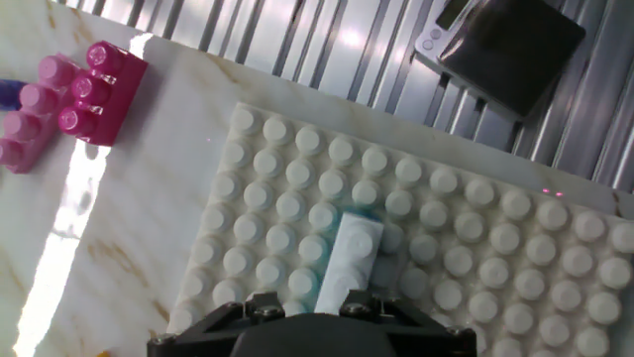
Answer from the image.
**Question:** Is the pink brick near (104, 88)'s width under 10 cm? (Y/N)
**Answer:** Y

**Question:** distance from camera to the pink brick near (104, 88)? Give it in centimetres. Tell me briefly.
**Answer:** The pink brick near (104, 88) lies at roughly 41.5 cm from the camera.

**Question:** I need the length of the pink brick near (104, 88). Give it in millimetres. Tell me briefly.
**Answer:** The length of the pink brick near (104, 88) is about 91 mm.

